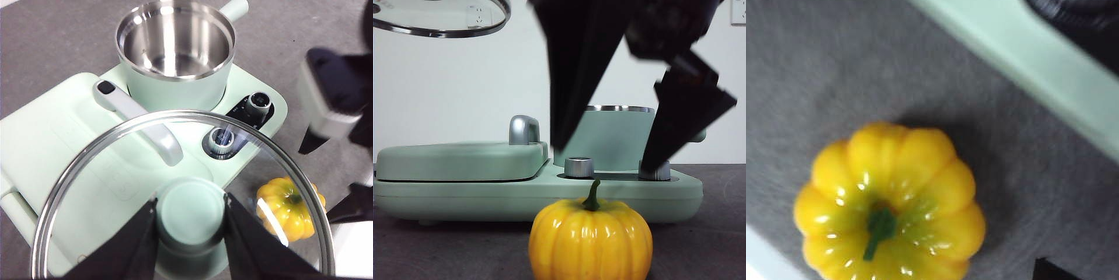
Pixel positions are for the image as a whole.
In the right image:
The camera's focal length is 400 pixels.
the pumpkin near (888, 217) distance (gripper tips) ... 4.4 centimetres.
